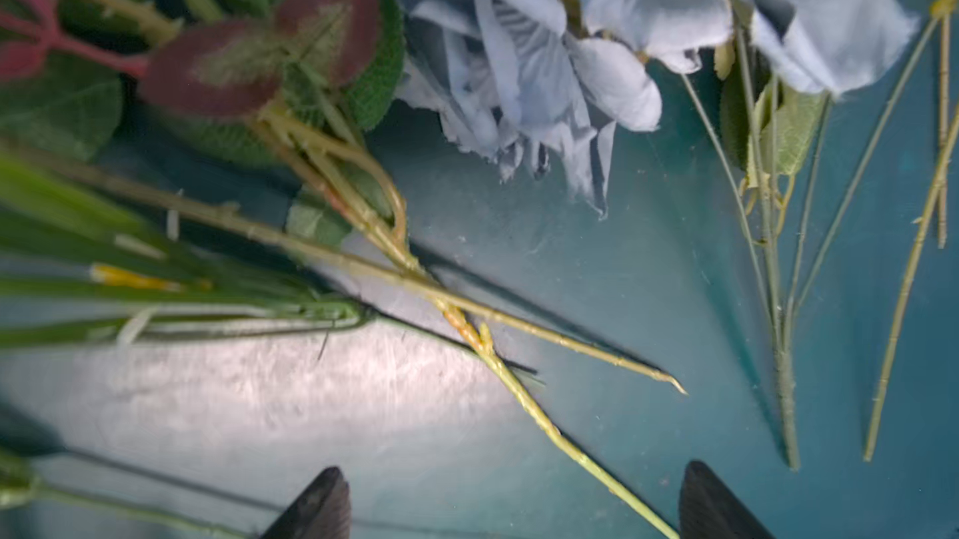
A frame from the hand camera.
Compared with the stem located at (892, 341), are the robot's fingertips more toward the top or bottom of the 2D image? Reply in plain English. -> The robot's fingertips are nearer the bottom of the 2D image than the stem located at (892, 341).
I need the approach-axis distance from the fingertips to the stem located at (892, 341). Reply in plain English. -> Along the tool axis, the stem located at (892, 341) sits beyond the tool tip by 161 mm.
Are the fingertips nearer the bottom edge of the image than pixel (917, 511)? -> No.
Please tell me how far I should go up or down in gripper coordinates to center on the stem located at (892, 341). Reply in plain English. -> For the arm to point straight at the stem located at (892, 341), its up/down shift in the tool frame is 110 mm down.
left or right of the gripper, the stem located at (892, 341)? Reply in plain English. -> To grasp the stem located at (892, 341), the jaws have to slide right.
